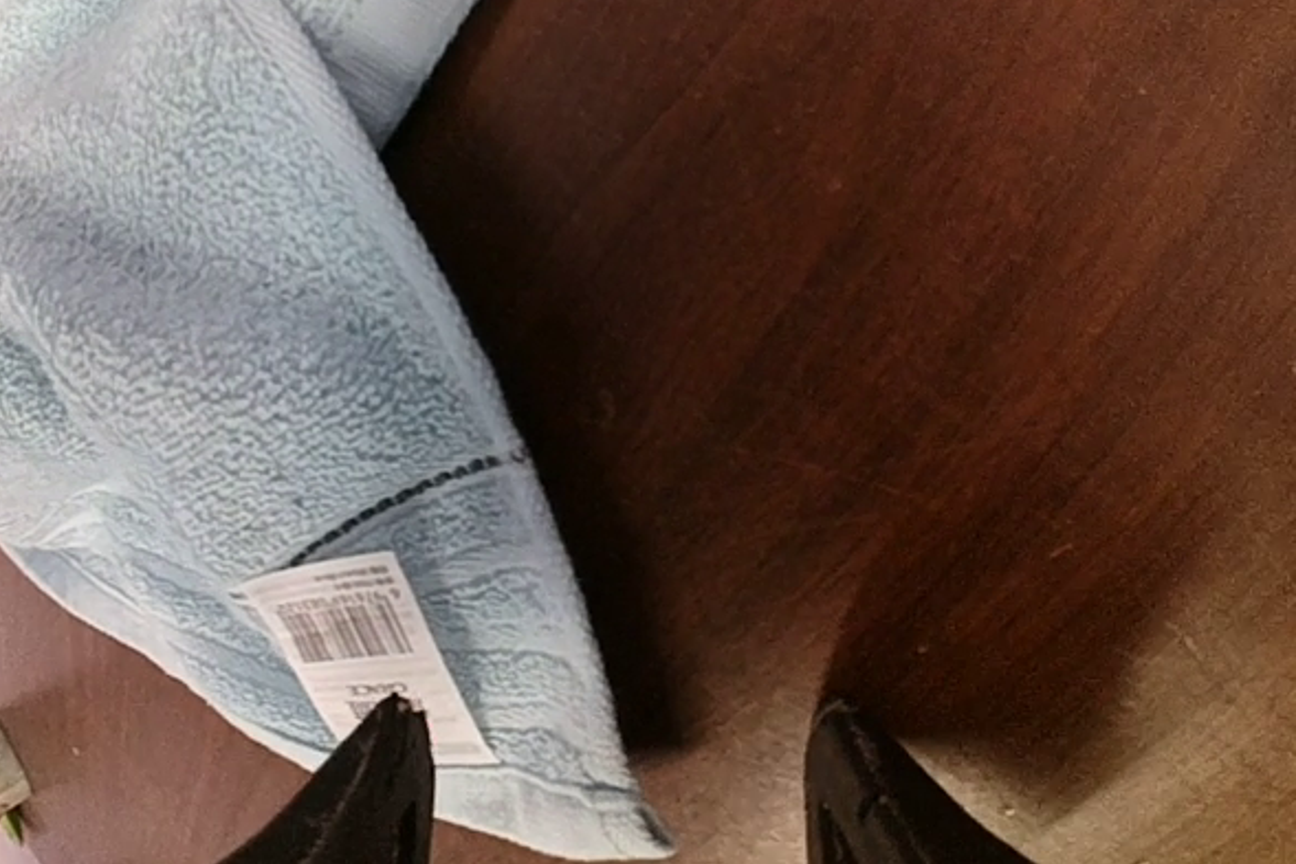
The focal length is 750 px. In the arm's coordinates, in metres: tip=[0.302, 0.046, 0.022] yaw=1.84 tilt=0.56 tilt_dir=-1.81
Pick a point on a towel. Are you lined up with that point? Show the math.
Towel: pixel (223, 383)
Going straight down, the gripper lands at: (623, 725)
Gap right in the picture ≈ -0.057 m
Gap up in the picture ≈ 0.047 m
Picture right, in the arm's axes = (cos(yaw), sin(yaw)) = (cos(1.84), sin(1.84)) = (-0.266, 0.964)
Picture up, in the arm's axes = (-sin(yaw), cos(yaw)) = (-0.964, -0.266)
Move = gap right × picture right + gap up × picture up = -0.057 × (-0.266, 0.964) + 0.047 × (-0.964, -0.266) = (-0.030, -0.067) m
Target = tip + move = (0.302, 0.046) + (-0.030, -0.067) = (0.272, -0.021) m
Length of the move = √((-0.030)² + (-0.067)²) = 0.073 m
Lined up (within 0.02 m)? 0.073 ≥ 0.02, so no
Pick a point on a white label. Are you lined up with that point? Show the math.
White label: pixel (344, 616)
Going straight down, the gripper lands at: (623, 725)
Gap right in the picture ≈ -0.043 m
Gap up in the picture ≈ 0.009 m
Picture right, in the arm's axes = (cos(yaw), sin(yaw)) = (cos(1.84), sin(1.84)) = (-0.266, 0.964)
Picture up, in the arm's axes = (-sin(yaw), cos(yaw)) = (-0.964, -0.266)
Move = gap right × picture right + gap up × picture up = -0.043 × (-0.266, 0.964) + 0.009 × (-0.964, -0.266) = (0.003, -0.044) m
Target = tip + move = (0.302, 0.046) + (0.003, -0.044) = (0.305, 0.002) m
Length of the move = √(0.003² + (-0.044)²) = 0.044 m
Lined up (within 0.02 m)? 0.044 ≥ 0.02, so no
